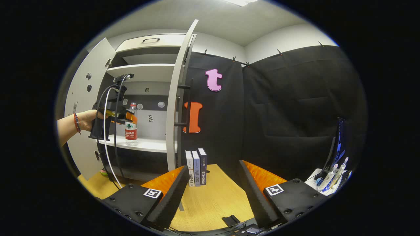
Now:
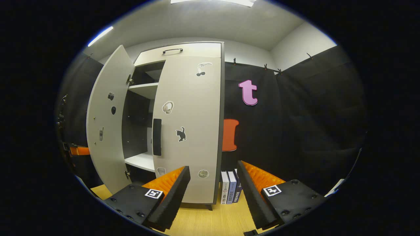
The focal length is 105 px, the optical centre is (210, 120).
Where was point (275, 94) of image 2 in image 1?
[240, 83]
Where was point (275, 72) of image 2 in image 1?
[243, 65]
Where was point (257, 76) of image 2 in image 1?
[224, 66]
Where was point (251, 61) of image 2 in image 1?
[222, 53]
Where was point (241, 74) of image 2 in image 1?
[208, 64]
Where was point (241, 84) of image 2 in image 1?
[207, 72]
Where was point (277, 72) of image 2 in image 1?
[244, 64]
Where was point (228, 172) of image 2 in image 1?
[192, 151]
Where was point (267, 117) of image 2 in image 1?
[230, 102]
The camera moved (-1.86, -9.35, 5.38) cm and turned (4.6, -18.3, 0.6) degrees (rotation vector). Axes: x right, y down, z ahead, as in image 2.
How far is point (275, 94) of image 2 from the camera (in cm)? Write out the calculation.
Same point in image 1: (240, 83)
Lens distortion: too large to triangulate
Depth ≈ 94.6 cm
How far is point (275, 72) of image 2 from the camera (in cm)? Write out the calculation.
Same point in image 1: (243, 65)
Lens distortion: too large to triangulate
Depth ≈ 102.9 cm
